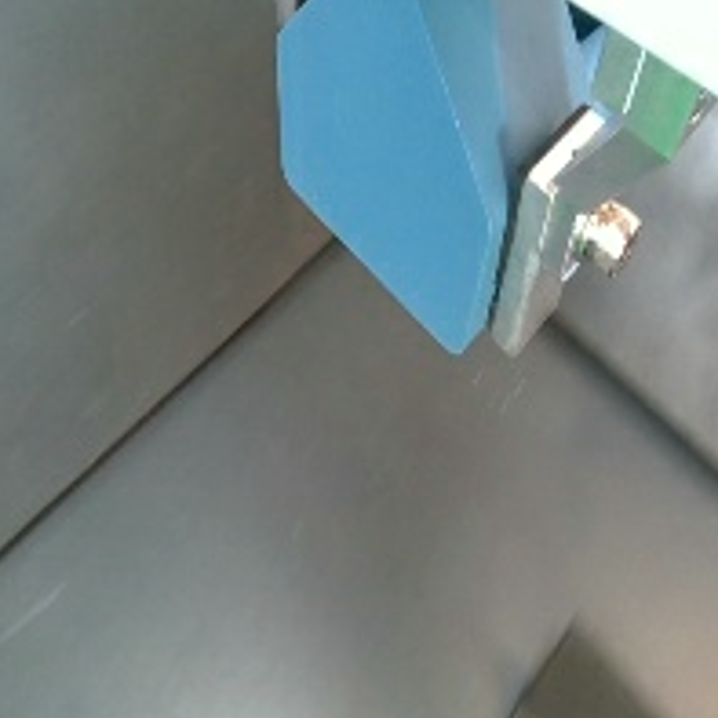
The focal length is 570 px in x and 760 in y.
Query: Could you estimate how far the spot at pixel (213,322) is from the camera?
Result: ~0.320m
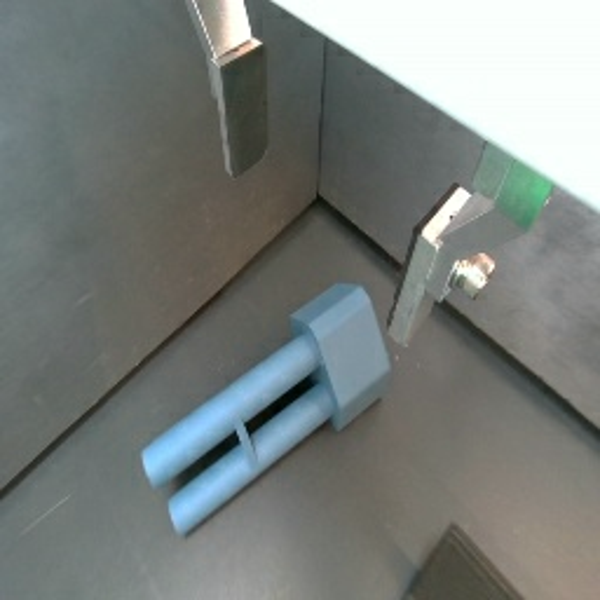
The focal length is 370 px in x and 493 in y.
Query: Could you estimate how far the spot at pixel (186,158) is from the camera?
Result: ~0.284m
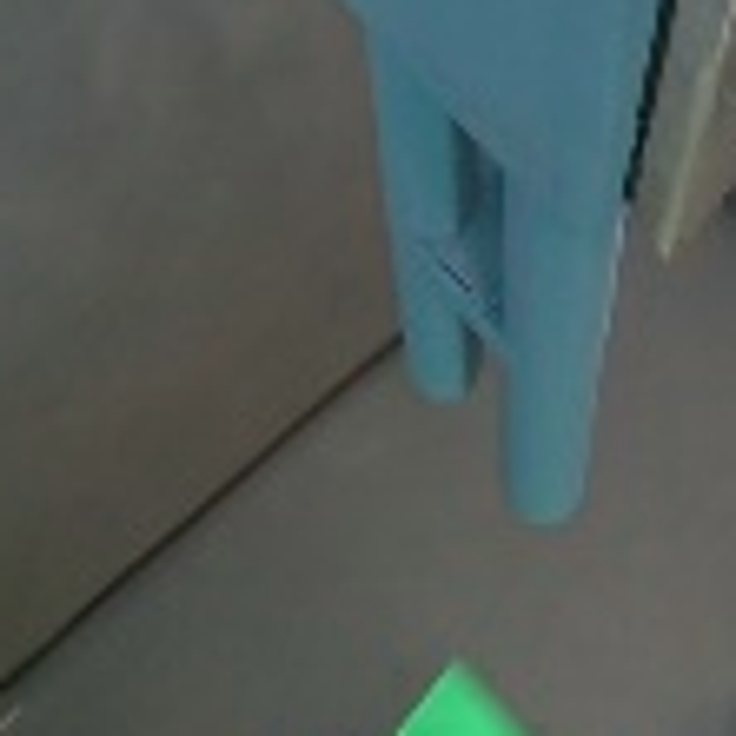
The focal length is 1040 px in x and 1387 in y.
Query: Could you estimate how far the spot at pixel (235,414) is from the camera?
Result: ~0.478m
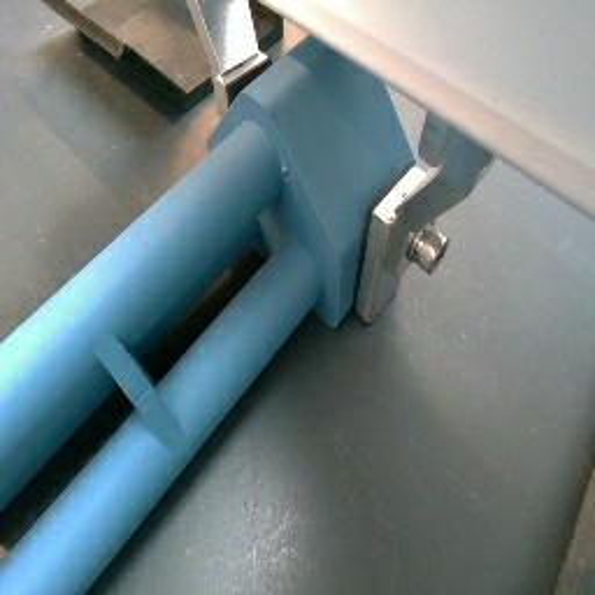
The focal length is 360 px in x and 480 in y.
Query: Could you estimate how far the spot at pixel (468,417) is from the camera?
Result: ~0.116m
